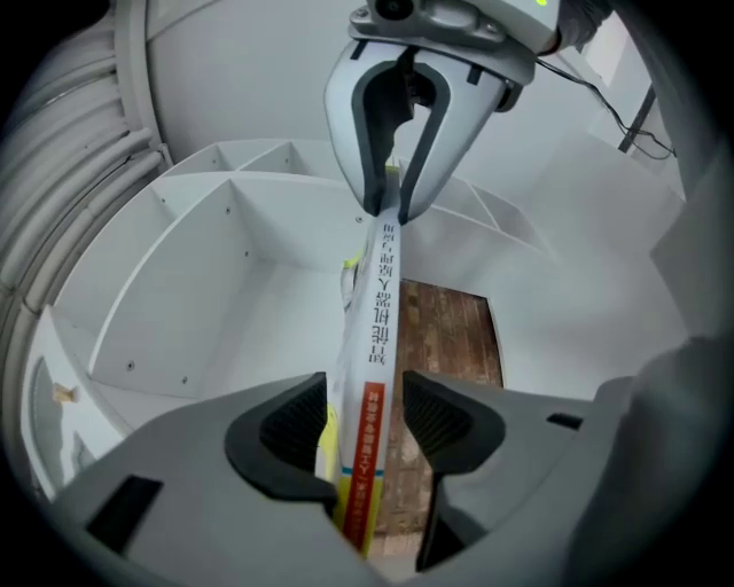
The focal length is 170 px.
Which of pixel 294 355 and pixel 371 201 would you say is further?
pixel 294 355

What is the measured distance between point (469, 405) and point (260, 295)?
0.365 metres

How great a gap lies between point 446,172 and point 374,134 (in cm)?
4.8

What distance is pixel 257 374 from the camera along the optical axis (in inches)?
9.80

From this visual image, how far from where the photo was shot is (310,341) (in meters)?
0.297

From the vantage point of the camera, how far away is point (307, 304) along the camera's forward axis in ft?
1.080

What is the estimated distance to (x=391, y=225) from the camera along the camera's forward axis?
101 millimetres

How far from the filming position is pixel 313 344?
29.5cm

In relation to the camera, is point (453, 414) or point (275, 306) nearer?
point (453, 414)

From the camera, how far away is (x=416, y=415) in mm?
82

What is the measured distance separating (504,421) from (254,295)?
0.386m

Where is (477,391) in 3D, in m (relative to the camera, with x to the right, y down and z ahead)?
(0.048, 0.043, 0.061)

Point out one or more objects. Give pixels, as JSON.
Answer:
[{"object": "book", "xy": [377, 321]}]

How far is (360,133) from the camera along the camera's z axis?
7.6cm

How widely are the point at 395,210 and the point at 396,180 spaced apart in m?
0.045

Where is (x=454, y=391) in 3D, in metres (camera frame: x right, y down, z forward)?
(0.038, 0.042, 0.063)

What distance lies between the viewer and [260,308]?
0.303 meters

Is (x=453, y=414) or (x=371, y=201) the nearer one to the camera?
(x=453, y=414)
